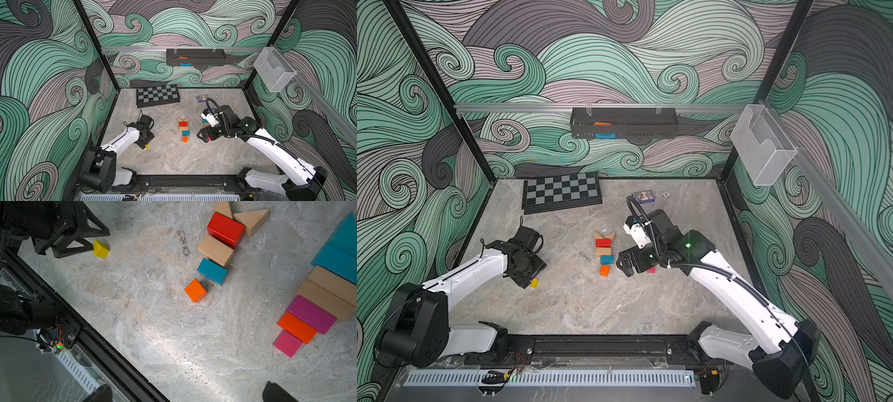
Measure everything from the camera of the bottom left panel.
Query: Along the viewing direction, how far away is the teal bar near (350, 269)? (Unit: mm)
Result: The teal bar near (350, 269) sits about 230 millimeters away.
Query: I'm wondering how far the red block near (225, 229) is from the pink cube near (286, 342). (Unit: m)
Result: roughly 0.207 meters
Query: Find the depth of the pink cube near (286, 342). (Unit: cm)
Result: That's 25.1 centimeters.
